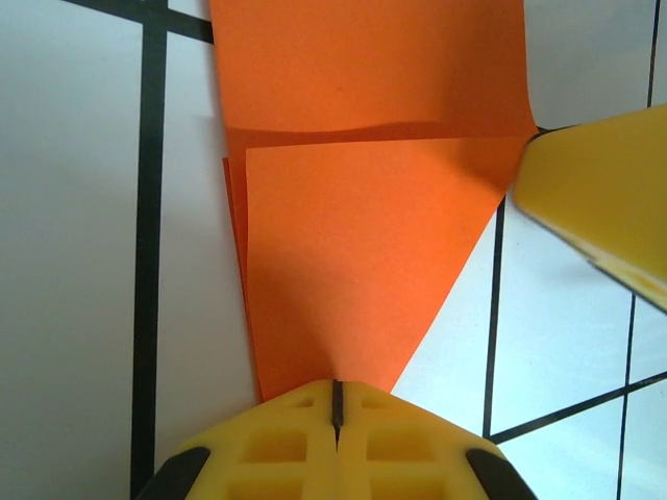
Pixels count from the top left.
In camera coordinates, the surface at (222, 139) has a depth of 0.079 meters.
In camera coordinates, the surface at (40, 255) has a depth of 0.064 meters.
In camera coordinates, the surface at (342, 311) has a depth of 0.093 meters.
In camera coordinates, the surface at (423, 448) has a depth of 0.070 meters.
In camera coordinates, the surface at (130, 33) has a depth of 0.069 meters.
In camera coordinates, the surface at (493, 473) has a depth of 0.058 meters.
